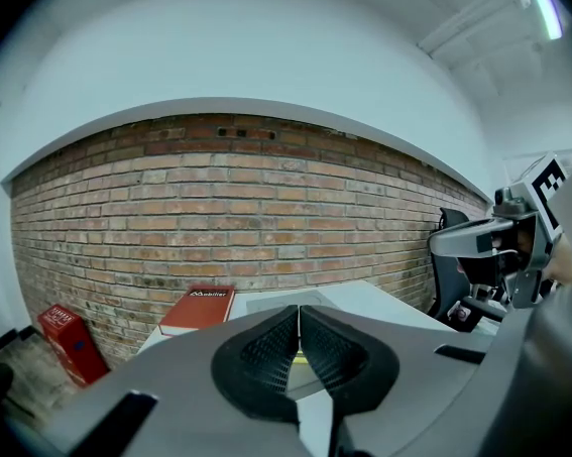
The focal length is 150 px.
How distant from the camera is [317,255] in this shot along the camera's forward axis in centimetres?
60.8

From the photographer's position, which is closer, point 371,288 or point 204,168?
point 204,168

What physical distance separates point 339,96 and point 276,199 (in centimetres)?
46.3

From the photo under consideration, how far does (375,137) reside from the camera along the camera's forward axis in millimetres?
554

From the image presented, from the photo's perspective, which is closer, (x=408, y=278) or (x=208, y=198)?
(x=208, y=198)

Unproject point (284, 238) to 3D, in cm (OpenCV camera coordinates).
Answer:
(-0.4, 3.8, 57.8)

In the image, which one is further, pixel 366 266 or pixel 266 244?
pixel 366 266

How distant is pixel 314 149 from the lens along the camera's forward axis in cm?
57.8

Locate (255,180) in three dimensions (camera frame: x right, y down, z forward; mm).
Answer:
(-112, -178, 543)

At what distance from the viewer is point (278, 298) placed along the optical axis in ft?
1.42

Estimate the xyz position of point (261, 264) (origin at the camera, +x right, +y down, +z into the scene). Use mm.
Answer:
(-92, 137, 564)

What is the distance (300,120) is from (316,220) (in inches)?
15.61

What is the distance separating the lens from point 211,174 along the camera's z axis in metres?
0.51

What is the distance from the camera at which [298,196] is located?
578 mm

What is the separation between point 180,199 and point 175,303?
40.5cm

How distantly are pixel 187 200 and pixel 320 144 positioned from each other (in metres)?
0.56

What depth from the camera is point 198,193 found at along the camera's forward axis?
0.50 metres

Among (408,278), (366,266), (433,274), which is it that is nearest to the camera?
(366,266)

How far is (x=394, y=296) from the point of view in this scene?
72.9 centimetres

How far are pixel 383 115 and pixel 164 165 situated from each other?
0.90 meters

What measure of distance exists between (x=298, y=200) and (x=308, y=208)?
0.05 meters

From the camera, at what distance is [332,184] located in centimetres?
60.3

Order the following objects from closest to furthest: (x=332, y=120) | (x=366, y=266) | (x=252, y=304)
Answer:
(x=252, y=304)
(x=332, y=120)
(x=366, y=266)
